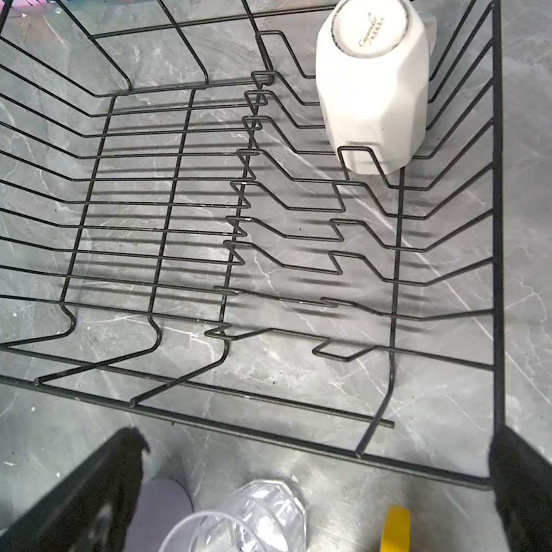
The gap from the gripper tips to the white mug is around 18.6 cm.
